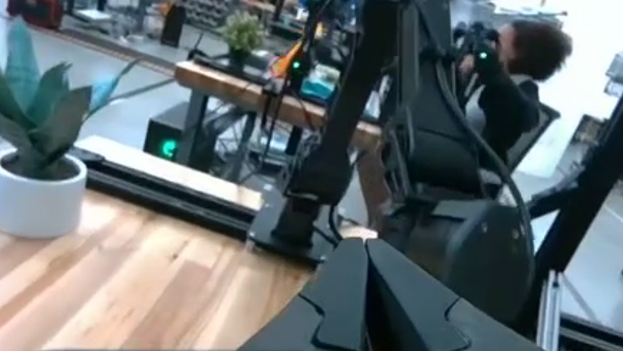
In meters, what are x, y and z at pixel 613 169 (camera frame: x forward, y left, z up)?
(0.593, -0.397, 0.009)

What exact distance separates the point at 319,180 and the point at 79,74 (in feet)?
12.420

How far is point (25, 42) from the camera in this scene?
559 millimetres

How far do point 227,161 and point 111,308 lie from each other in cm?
214.7

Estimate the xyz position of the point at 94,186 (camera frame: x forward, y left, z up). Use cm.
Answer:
(70.6, 32.6, -1.6)

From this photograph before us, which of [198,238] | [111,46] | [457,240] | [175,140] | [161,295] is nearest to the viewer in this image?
[457,240]

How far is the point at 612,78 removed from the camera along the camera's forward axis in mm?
4260

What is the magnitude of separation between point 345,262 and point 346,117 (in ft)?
1.846

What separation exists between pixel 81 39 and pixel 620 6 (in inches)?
209.38

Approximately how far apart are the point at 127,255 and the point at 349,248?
54.9 centimetres

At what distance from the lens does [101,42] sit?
16.223 feet

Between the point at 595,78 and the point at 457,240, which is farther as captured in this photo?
the point at 595,78

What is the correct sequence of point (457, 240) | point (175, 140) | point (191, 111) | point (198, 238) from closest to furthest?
point (457, 240) < point (198, 238) < point (191, 111) < point (175, 140)

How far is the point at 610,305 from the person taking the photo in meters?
2.921

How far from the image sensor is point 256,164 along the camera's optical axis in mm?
2834

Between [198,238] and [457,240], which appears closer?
[457,240]

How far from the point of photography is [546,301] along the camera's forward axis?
2.113ft

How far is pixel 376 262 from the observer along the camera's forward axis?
3.51 inches

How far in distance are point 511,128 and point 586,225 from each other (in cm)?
30.7

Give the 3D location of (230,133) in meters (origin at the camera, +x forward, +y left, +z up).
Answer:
(2.723, 0.469, 0.245)

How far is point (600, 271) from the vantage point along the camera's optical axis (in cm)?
340.8

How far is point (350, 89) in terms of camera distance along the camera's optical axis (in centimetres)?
61.8

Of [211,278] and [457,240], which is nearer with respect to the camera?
[457,240]
